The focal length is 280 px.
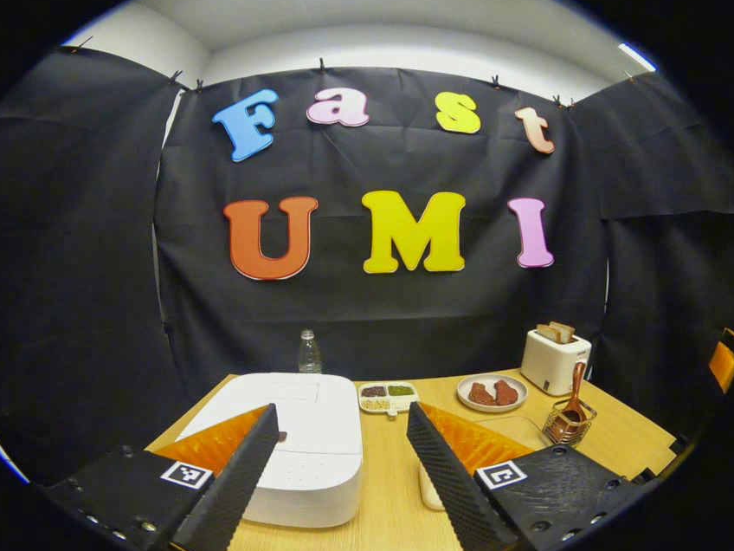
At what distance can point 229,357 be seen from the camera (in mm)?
803

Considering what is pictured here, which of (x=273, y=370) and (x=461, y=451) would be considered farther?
(x=273, y=370)

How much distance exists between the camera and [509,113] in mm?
859

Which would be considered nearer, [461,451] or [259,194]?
[461,451]

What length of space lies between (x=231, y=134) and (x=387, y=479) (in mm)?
1182

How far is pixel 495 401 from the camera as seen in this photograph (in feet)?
1.81

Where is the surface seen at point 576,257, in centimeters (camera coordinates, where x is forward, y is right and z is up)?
(82.5, 79.0, 8.8)

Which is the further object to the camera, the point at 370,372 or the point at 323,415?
the point at 370,372

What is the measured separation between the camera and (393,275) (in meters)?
0.86

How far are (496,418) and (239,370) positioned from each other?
0.79 meters

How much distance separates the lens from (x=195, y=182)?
76.1 centimetres

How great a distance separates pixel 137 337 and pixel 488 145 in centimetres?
143.9

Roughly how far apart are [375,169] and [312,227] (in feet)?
0.97

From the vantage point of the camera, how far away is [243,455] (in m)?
0.08

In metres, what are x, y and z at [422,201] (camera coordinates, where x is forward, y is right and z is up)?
(0.860, 0.183, 0.274)

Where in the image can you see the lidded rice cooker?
[294, 441]

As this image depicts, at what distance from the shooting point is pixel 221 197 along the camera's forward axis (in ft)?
2.59

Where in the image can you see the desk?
(389, 528)

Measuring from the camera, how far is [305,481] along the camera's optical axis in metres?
0.19
